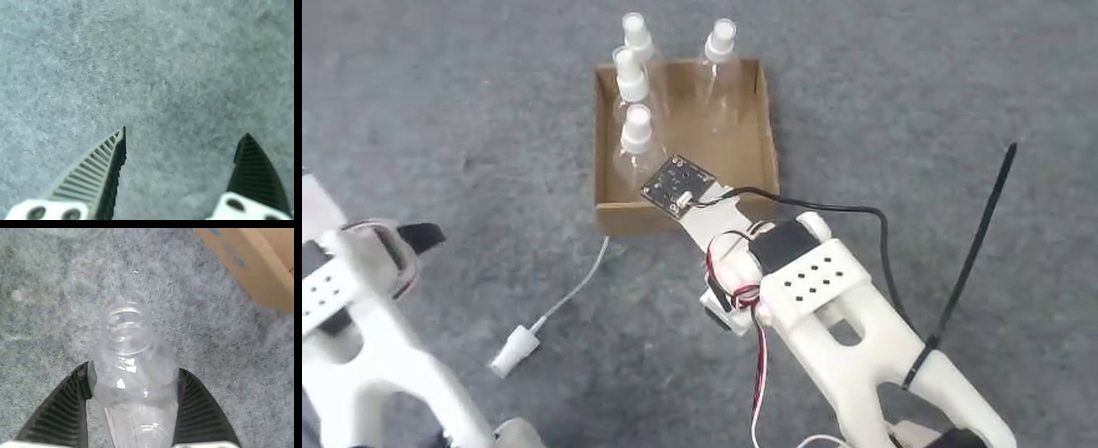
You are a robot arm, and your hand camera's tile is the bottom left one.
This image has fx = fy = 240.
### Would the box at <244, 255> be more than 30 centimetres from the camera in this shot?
no

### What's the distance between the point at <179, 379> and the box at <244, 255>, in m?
around 0.075 metres

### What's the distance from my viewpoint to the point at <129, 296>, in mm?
around 166 millimetres

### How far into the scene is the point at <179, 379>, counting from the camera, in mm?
around 127 millimetres

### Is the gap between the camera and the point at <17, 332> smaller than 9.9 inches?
yes

